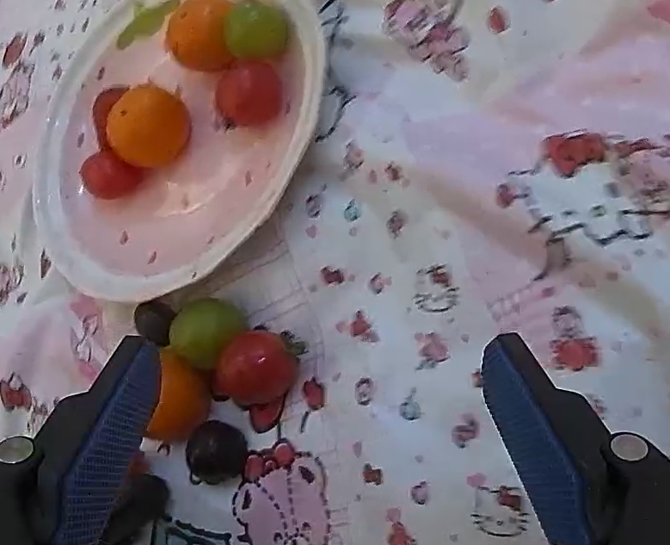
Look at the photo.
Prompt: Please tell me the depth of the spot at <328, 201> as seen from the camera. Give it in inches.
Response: Approx. 8.7 inches.

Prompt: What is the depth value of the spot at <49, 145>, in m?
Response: Approx. 0.293 meters.

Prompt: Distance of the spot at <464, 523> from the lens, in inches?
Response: Approx. 6.2 inches.

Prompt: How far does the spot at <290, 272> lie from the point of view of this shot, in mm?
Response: Approx. 224 millimeters.

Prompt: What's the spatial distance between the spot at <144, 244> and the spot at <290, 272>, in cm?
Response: Approx. 9.2 centimeters.

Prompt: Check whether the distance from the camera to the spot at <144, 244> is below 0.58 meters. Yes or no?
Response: Yes.

